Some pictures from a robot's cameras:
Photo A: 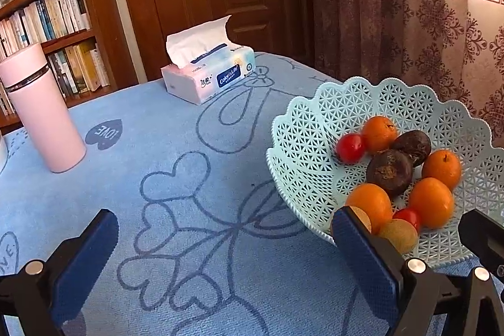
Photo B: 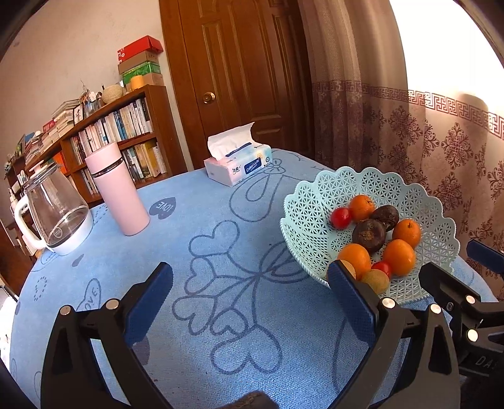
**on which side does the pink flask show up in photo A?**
Left

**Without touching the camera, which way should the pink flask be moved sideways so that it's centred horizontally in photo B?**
Right

